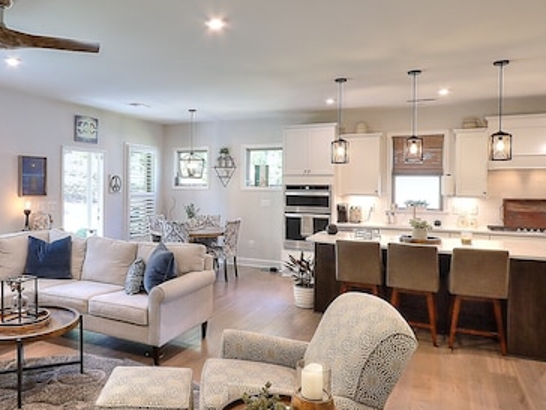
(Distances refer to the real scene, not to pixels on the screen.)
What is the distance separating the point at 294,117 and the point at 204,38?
438cm

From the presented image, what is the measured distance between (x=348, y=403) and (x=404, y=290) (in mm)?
2945

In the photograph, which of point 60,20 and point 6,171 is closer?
point 60,20

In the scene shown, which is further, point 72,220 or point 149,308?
point 72,220

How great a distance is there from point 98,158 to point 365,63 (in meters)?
4.50

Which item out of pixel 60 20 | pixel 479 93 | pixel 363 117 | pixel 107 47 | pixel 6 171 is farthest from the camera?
pixel 363 117

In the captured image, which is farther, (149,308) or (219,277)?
(219,277)

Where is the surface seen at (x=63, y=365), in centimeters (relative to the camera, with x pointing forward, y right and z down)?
(345, -170, 131)

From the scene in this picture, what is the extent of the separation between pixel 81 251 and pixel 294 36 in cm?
310

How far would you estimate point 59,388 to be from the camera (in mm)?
3113

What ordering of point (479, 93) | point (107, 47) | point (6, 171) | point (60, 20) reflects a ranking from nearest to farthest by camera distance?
point (60, 20), point (107, 47), point (6, 171), point (479, 93)

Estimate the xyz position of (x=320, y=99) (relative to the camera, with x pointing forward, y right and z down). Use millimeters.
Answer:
(6809, 642, -1535)

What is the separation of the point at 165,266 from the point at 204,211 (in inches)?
187

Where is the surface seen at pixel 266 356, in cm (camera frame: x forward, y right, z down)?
(276, -6, 91)

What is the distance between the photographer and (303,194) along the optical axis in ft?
24.8

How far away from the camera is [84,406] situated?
2908 millimetres

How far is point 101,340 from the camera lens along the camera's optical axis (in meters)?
4.20

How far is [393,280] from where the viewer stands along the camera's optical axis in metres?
4.81

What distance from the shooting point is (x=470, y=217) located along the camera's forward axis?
7166 mm

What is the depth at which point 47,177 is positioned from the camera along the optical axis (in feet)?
19.7

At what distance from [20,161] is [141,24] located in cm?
333

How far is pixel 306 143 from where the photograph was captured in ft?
24.8

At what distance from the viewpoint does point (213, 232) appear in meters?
7.19
